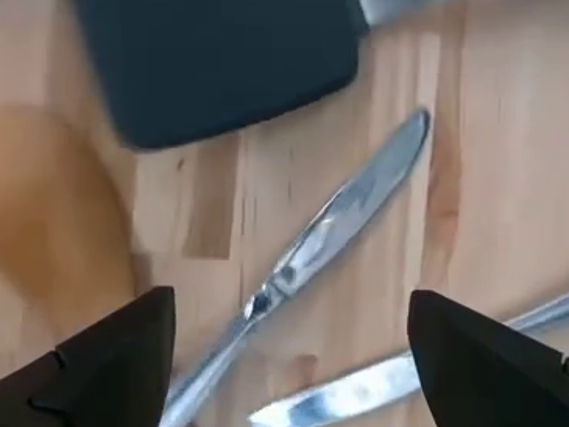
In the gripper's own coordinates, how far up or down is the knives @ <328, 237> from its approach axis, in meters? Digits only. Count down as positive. 0.030
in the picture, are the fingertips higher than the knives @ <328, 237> no
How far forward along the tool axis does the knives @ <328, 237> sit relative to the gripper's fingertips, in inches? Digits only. 5.3
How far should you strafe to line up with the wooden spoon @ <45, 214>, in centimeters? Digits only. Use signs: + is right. -10.6
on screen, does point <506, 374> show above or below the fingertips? below
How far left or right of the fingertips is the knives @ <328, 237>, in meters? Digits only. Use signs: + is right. 0.027
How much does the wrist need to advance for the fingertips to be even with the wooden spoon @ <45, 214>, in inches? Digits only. 5.0
